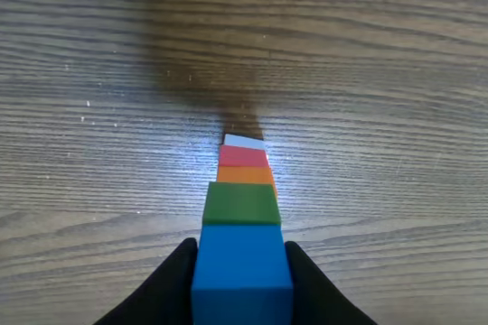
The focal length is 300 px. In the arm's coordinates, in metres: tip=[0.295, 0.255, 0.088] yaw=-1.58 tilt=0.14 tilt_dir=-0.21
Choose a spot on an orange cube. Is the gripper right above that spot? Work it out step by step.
Orange cube: at (245, 175)
Where the gripper would land: (240, 256)
Offset right in the picture ≈ 0.003 m
Offset up in the picture ≈ 0.012 m
Picture right, in the arm's axes = (cos(yaw), sin(yaw)) = (cos(-1.58), sin(-1.58)) = (-0.009, -1.000)
Picture up, in the arm's axes = (-sin(yaw), cos(yaw)) = (1.000, -0.009)
Move = offset right × picture right + offset up × picture up = 0.003 × (-0.009, -1.000) + 0.012 × (1.000, -0.009) = (0.012, -0.003) m
New position = tip + move = (0.295, 0.255) + (0.012, -0.003) = (0.307, 0.252) m
Distance to move = √(0.012² + (-0.003)²) = 0.012 m
Lined up (within 0.02 m)? 0.012 < 0.02, so yes
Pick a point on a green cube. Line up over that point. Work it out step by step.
Green cube: at (240, 204)
Where the gripper would land: (240, 256)
Offset right in the picture ≈ 0.000 m
Offset up in the picture ≈ 0.013 m
Picture right, in the arm's axes = (cos(yaw), sin(yaw)) = (cos(-1.58), sin(-1.58)) = (-0.009, -1.000)
Picture up, in the arm's axes = (-sin(yaw), cos(yaw)) = (1.000, -0.009)
Move = offset right × picture right + offset up × picture up = 0.000 × (-0.009, -1.000) + 0.013 × (1.000, -0.009) = (0.013, 0.000) m
New position = tip + move = (0.295, 0.255) + (0.013, 0.000) = (0.308, 0.255) m
Distance to move = √(0.013² + 0.000²) = 0.013 m
Lined up to begin with (within 0.02 m)? 0.013 < 0.02, so yes
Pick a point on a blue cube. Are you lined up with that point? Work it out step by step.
Blue cube: at (242, 270)
Where the gripper would land: (240, 256)
Offset right in the picture ≈ 0.000 m
Offset up in the picture ≈ 0.008 m, after correcting for the viewing angle (in raw pixels, the point is below the landing spot)
Picture right, in the arm's axes = (cos(yaw), sin(yaw)) = (cos(-1.58), sin(-1.58)) = (-0.009, -1.000)
Picture up, in the arm's axes = (-sin(yaw), cos(yaw)) = (1.000, -0.009)
Move = offset right × picture right + offset up × picture up = 0.000 × (-0.009, -1.000) + 0.008 × (1.000, -0.009) = (0.008, 0.000) m
New position = tip + move = (0.295, 0.255) + (0.008, 0.000) = (0.303, 0.255) m
Distance to move = √(0.008² + 0.000²) = 0.008 m
Lined up (within 0.02 m)? 0.008 < 0.02, so yes
